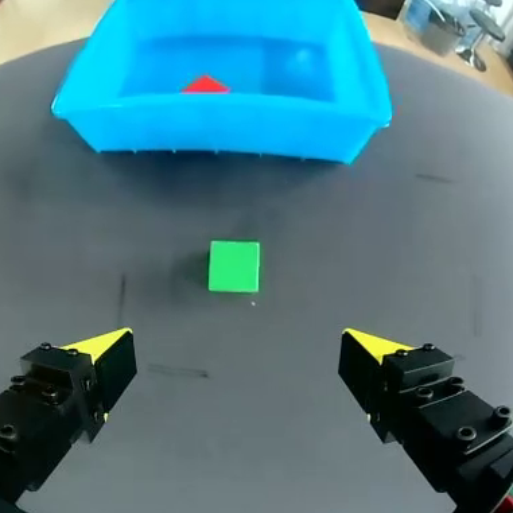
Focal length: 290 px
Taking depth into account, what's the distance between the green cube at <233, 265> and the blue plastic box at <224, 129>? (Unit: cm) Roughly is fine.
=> They're about 9 centimetres apart.
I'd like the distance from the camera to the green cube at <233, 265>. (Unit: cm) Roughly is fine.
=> It's 17 centimetres away.
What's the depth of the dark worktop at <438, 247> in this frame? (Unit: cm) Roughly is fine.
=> Around 20 centimetres.
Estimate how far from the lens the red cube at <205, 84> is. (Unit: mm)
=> It's 196 millimetres away.
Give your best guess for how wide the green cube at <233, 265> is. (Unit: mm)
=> About 31 millimetres.
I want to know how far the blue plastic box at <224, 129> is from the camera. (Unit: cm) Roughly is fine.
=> About 18 centimetres from the camera.
